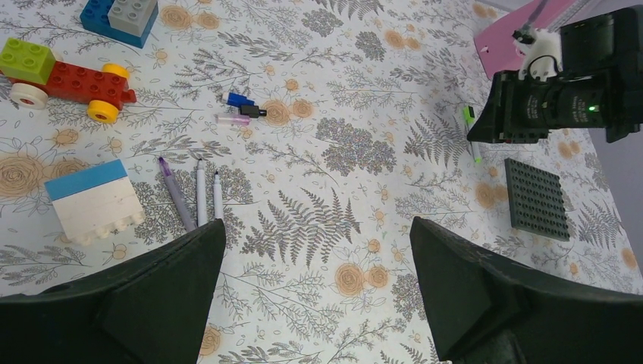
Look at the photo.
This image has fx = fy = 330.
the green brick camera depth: 30.2 centimetres
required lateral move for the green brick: left
